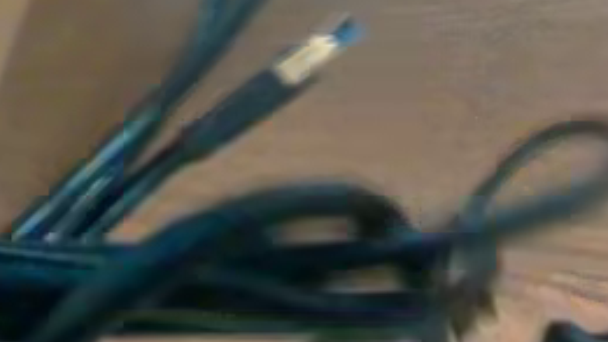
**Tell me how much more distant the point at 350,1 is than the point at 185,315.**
19 in.

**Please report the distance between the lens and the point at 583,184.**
17 in.

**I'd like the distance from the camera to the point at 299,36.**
24 in.

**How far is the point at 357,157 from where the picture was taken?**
21 in.

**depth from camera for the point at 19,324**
4 in.

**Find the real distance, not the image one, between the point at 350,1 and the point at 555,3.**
7 in.

